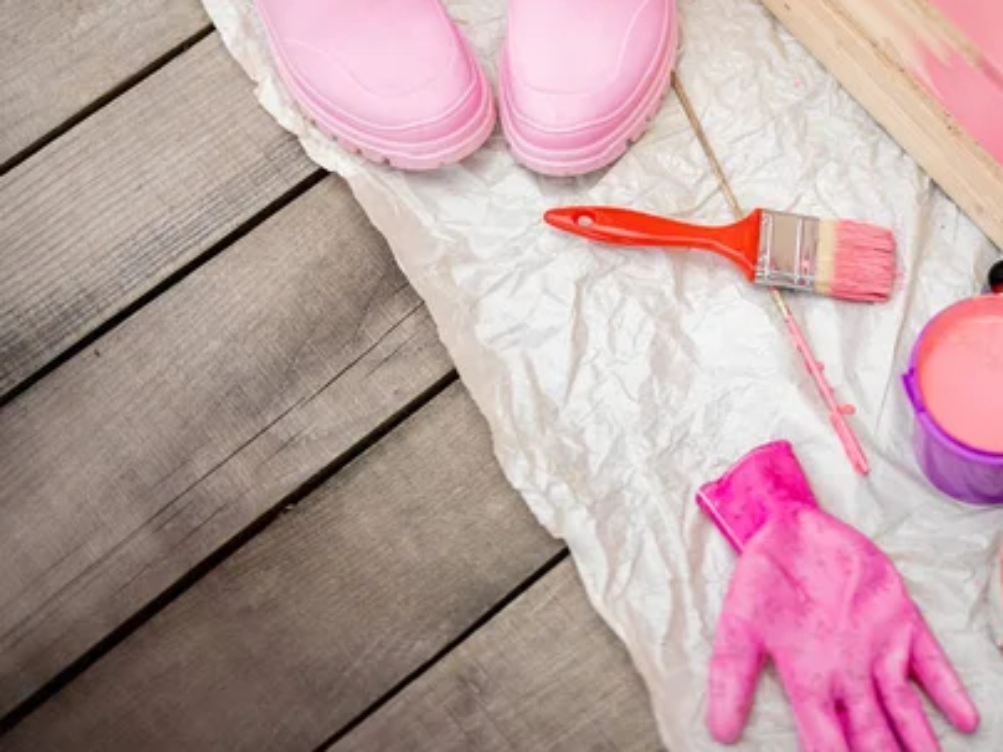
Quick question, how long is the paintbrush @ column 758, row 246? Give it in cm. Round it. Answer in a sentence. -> It measures roughly 21cm.
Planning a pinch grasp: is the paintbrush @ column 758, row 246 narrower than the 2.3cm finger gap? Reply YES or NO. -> NO
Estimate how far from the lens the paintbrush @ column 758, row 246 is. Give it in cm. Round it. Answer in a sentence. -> It's roughly 160cm from the lens.
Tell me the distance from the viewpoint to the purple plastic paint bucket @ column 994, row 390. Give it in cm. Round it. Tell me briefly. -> Close to 152cm.
